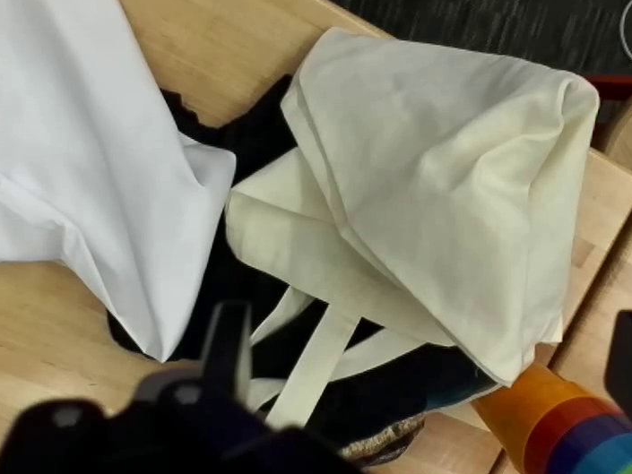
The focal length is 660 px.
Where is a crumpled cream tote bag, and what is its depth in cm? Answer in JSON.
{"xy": [437, 162], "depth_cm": 36.9}
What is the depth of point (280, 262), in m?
0.45
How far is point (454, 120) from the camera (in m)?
0.39
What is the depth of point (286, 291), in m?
0.46
